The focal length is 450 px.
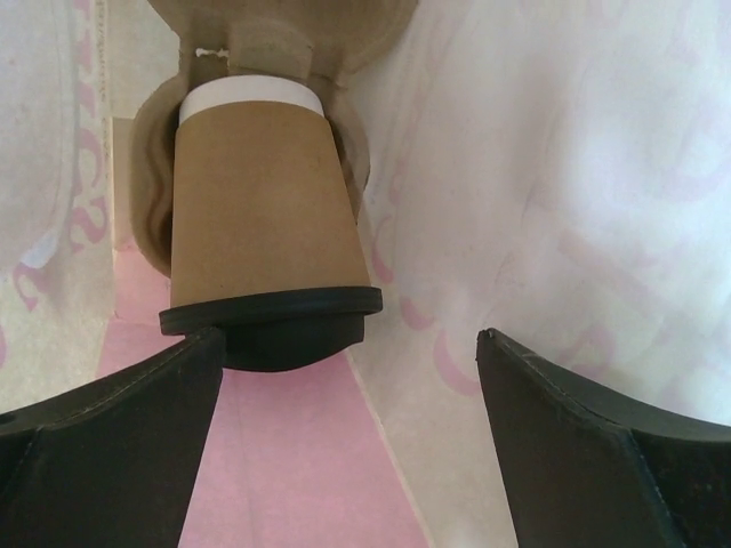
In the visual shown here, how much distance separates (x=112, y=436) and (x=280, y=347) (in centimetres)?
6.8

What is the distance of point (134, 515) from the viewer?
91 mm

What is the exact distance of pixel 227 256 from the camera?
146 mm

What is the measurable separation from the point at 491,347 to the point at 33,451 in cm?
10.8

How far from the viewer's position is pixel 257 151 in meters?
0.156

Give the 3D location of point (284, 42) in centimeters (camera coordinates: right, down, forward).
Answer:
(-3.3, -9.4, 17.7)

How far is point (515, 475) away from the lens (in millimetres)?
110

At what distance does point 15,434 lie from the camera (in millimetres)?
62

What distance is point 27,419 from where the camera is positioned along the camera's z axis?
7.4cm

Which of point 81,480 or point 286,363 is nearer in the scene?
point 81,480

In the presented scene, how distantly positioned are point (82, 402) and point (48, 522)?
0.021 metres

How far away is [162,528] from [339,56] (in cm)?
17.9

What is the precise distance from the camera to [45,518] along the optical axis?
0.220 ft

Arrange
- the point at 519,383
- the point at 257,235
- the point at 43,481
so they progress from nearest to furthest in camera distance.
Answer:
the point at 43,481, the point at 519,383, the point at 257,235

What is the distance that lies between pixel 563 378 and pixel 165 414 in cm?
9.1

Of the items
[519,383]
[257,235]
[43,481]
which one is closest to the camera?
[43,481]

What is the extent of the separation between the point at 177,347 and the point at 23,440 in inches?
2.24

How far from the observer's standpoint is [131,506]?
0.090 metres

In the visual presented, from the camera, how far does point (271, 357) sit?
5.84 inches

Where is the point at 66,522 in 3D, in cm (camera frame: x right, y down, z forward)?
(-4.9, 3.9, 7.1)

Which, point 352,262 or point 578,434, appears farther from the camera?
point 352,262

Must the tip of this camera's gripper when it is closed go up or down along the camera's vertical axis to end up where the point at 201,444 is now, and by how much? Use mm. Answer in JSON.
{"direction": "down", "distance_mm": 29}

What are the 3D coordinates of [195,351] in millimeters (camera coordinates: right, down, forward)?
(-48, 20, 123)

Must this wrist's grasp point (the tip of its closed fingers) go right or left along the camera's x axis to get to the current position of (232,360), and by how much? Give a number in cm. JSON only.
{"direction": "left", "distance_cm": 3.9}

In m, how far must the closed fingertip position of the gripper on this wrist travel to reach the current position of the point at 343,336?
0.009

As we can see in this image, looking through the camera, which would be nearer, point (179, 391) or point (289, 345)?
point (179, 391)

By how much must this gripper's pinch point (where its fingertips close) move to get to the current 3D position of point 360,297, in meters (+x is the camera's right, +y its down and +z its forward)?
(0.004, -0.013, 0.004)
